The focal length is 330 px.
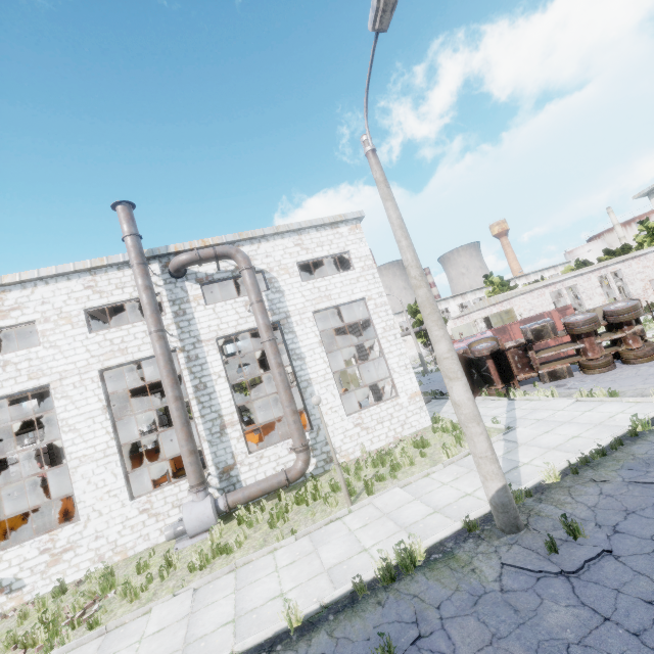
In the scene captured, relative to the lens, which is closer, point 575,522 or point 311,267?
point 575,522

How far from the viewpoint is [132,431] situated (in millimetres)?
28422

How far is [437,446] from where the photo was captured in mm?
12633

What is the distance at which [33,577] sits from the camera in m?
11.1

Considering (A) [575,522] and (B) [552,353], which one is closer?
(A) [575,522]

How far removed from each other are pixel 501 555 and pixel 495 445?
557cm

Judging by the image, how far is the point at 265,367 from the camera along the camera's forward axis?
3238 cm

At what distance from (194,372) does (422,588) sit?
36.2ft

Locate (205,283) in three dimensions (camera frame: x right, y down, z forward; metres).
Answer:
(-5.41, -1.94, 14.60)

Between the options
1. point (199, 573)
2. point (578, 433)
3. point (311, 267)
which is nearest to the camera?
point (199, 573)

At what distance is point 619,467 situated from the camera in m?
7.39

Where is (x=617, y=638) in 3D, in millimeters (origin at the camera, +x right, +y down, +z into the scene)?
(3530, 3778, 3971)

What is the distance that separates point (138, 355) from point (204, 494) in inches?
238

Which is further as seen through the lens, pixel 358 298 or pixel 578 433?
pixel 358 298

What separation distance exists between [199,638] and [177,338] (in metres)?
9.99

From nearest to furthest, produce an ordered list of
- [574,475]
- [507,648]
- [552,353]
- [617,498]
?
[507,648] < [617,498] < [574,475] < [552,353]

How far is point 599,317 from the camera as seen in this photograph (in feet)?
51.8

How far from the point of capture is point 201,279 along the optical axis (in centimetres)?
1450

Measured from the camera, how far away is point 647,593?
14.4 ft

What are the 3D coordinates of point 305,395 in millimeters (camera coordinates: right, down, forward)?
(-982, 3083, 14617)

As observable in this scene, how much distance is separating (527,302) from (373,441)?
933 inches

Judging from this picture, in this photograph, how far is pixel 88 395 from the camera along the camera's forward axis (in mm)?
12531

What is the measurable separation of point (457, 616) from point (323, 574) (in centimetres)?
309
